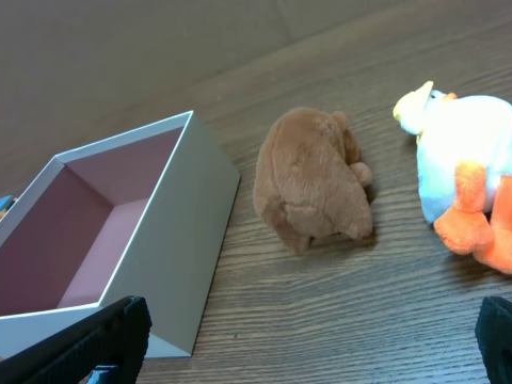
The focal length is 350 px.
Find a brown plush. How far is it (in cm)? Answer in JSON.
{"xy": [313, 177], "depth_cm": 23.3}
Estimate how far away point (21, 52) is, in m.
0.597
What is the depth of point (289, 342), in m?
0.239
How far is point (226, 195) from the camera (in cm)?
34.4
